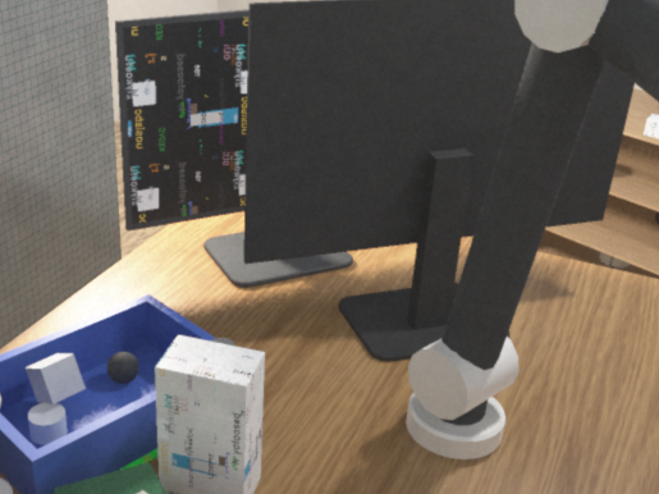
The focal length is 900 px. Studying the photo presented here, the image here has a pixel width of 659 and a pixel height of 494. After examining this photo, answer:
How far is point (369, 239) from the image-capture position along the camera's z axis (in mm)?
1259

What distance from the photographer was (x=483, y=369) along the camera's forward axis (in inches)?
41.85

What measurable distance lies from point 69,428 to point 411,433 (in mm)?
425

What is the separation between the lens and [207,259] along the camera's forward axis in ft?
4.918

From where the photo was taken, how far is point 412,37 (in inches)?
44.83

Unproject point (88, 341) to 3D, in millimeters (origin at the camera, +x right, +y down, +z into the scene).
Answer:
(-321, 126, 1178)

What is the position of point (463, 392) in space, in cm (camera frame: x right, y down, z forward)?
(15.3, 16.7, 104.7)

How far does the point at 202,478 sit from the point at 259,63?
490 mm

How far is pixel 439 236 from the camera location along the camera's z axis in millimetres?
1266

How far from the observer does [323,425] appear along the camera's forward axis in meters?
1.138

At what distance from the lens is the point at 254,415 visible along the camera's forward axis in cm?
96.0

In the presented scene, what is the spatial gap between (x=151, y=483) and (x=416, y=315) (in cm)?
49.7

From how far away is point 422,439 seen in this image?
1.107 metres

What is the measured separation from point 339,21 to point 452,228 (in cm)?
34.1
